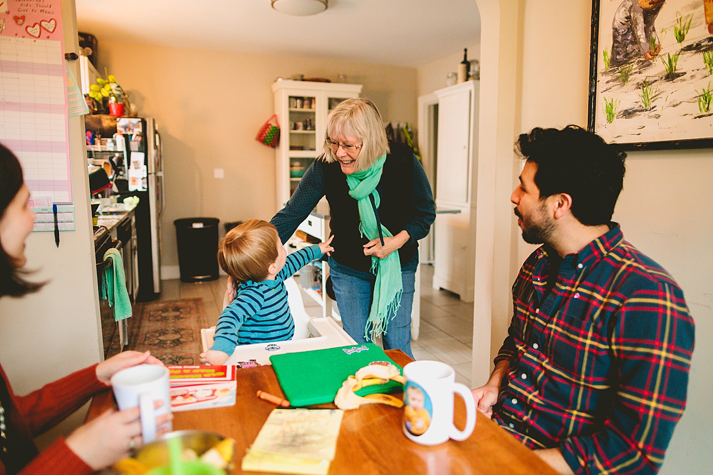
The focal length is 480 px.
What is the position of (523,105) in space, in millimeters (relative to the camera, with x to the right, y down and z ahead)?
(649, -514, 1882)

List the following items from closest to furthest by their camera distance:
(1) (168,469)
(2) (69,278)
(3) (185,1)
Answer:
(1) (168,469) → (2) (69,278) → (3) (185,1)

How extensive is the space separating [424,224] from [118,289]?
5.30ft

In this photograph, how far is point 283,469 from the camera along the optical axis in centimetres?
70

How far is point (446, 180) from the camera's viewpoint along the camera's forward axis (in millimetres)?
5023

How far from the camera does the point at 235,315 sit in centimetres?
135

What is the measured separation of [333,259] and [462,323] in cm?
228

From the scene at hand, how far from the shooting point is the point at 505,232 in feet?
6.32

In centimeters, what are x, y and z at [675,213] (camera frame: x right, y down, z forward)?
(89, -7, 135)

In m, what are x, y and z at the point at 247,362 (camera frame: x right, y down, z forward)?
(-0.27, 0.31, 1.20)

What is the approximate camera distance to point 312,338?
4.55 feet

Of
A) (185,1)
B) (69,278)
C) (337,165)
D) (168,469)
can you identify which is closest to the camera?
(168,469)

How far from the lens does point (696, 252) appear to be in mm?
1301

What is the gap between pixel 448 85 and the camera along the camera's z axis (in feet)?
16.1

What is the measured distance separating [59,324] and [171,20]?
11.6 feet

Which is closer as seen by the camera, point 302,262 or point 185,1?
point 302,262

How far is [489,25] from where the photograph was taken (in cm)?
190

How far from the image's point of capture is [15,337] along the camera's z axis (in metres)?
1.55

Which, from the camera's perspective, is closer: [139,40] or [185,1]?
[185,1]

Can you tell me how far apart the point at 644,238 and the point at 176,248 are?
16.4ft

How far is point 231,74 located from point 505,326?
15.4 feet

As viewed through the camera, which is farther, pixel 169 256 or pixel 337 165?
pixel 169 256

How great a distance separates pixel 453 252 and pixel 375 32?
2.30 metres
